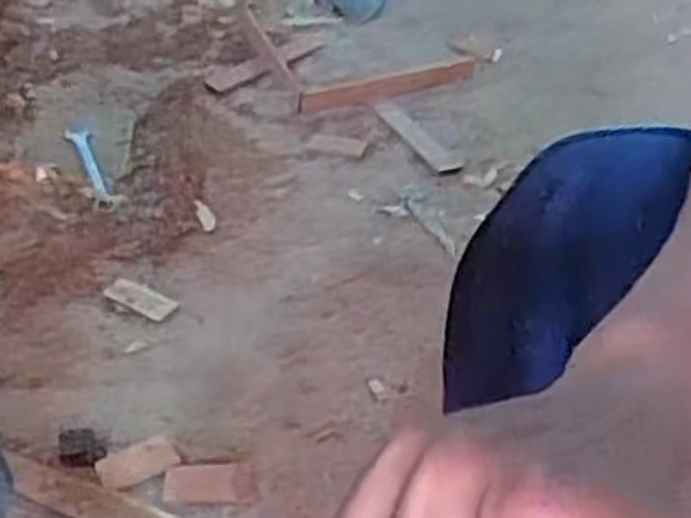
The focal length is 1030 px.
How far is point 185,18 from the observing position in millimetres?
1640

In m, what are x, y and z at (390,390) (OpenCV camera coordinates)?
(0.045, 0.130, 1.032)

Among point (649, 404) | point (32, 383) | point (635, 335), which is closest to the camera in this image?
point (649, 404)

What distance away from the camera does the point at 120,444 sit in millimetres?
946

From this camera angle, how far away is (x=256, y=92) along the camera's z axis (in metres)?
1.48

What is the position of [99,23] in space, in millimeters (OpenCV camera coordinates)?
(-383, -367, 1595)

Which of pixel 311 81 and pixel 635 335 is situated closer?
pixel 635 335

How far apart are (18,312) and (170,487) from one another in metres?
0.29

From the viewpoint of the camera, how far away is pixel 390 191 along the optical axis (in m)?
1.31

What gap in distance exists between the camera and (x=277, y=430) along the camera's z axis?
0.99 meters

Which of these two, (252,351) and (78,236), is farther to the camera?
(78,236)

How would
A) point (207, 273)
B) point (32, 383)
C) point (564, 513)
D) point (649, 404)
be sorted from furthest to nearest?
1. point (207, 273)
2. point (32, 383)
3. point (649, 404)
4. point (564, 513)

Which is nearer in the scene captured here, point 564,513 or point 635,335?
point 564,513

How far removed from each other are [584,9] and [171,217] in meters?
0.89

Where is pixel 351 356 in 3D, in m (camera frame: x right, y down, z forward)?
(0.006, 0.101, 1.072)

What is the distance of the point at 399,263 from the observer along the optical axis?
1195 mm

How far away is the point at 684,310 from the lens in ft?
0.93

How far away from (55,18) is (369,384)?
2.841 feet

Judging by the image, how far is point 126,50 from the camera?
1.56m

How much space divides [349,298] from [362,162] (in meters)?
0.27

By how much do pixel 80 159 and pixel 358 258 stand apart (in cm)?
39.1

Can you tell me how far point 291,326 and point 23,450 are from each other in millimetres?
308

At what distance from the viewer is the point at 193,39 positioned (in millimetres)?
1574
